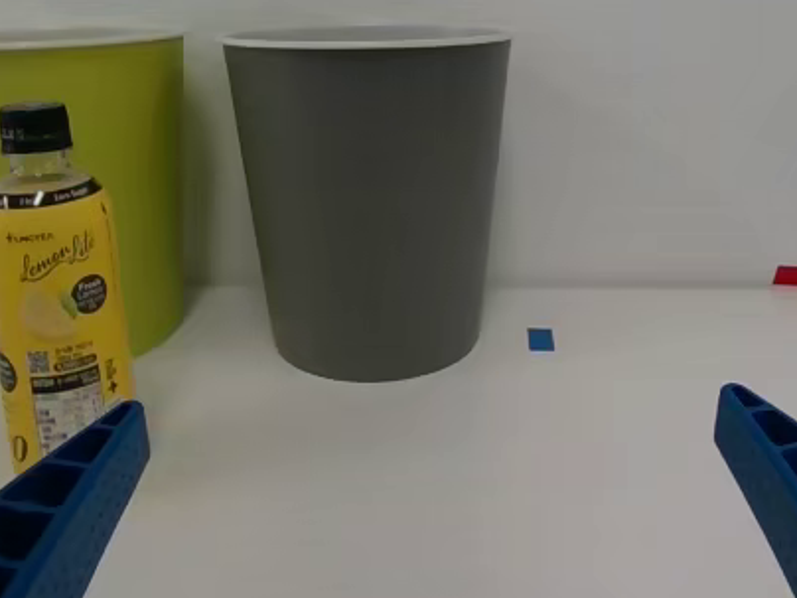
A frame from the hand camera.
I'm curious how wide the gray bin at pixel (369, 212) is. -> Close to 0.169m.
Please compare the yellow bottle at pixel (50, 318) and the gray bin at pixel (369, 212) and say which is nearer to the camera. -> The yellow bottle, by the look of it.
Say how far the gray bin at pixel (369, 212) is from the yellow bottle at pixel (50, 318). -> Straight line: 0.193m.
